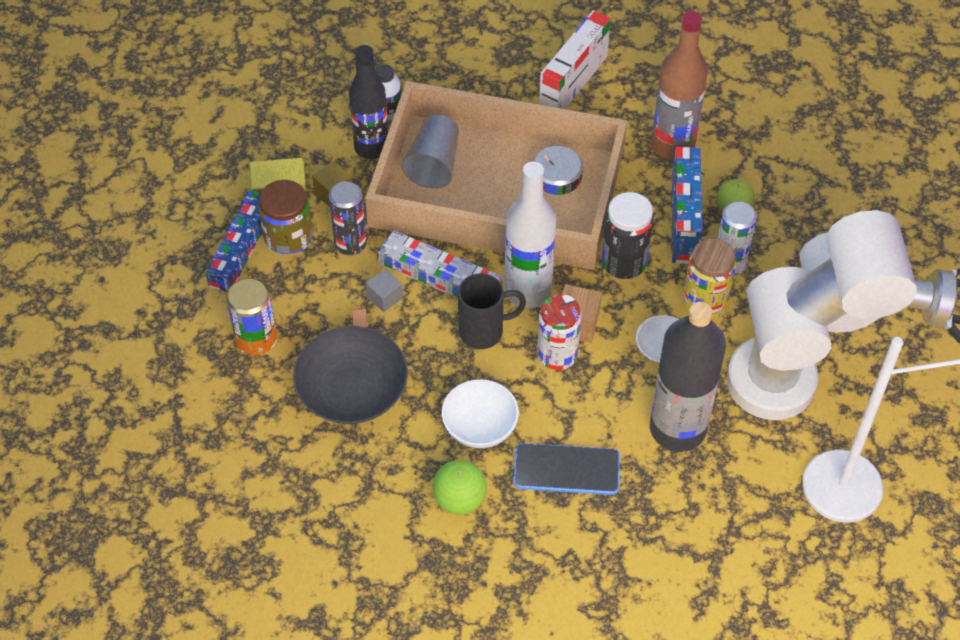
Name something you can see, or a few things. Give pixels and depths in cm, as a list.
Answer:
- mug [484, 310]: 252.3 cm
- jar [710, 276]: 254.4 cm

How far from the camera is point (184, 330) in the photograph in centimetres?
263.1

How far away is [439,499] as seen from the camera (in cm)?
241.2

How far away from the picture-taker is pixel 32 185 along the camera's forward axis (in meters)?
2.79

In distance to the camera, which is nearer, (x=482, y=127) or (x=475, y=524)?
(x=475, y=524)

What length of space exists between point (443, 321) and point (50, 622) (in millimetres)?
751

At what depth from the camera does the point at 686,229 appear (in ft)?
8.64

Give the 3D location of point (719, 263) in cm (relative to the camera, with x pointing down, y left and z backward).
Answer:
(-8.6, -36.5, -254.4)

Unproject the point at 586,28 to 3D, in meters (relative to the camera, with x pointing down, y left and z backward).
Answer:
(-0.501, -0.183, -2.864)

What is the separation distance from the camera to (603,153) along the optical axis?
9.290ft

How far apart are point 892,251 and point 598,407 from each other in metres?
0.52

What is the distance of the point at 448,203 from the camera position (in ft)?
9.09

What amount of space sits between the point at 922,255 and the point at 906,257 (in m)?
0.43

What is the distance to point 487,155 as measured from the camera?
2.83 meters

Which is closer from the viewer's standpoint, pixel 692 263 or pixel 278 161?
pixel 692 263

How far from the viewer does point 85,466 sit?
8.181 ft

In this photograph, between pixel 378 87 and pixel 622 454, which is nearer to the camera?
pixel 622 454

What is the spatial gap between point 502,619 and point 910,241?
94.8cm
